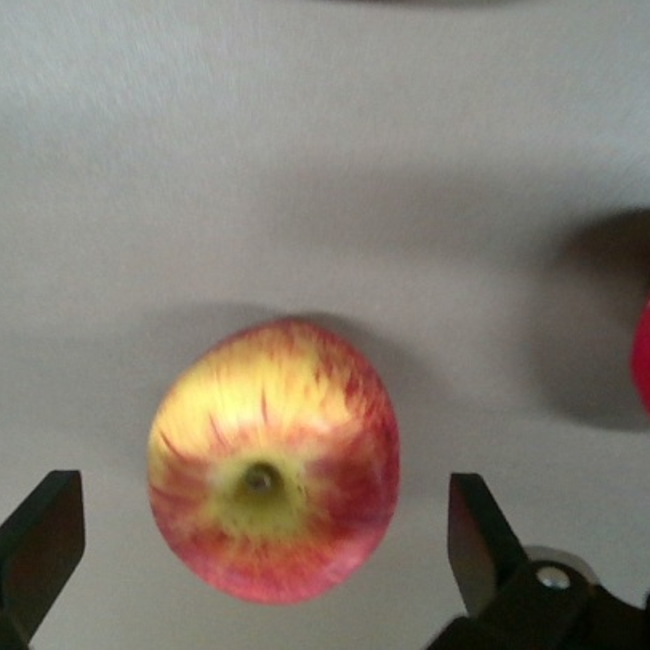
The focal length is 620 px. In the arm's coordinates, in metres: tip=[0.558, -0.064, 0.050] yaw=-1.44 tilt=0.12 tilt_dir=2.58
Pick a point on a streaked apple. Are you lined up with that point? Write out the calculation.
Streaked apple: at (272, 461)
Spot straight below the gripper: (265, 507)
Gap right in the picture ≈ 0.003 m
Gap up in the picture ≈ 0.014 m
Picture right, in the arm's axes = (cos(yaw), sin(yaw)) = (cos(-1.44), sin(-1.44)) = (0.130, -0.991)
Picture up, in the arm's axes = (-sin(yaw), cos(yaw)) = (0.991, 0.130)
Move = gap right × picture right + gap up × picture up = 0.003 × (0.130, -0.991) + 0.014 × (0.991, 0.130) = (0.014, -0.001) m
Target = tip + move = (0.558, -0.064) + (0.014, -0.001) = (0.572, -0.065) m
Length of the move = √(0.014² + (-0.001)²) = 0.014 m
Lined up (within 0.02 m)? 0.014 < 0.02, so yes
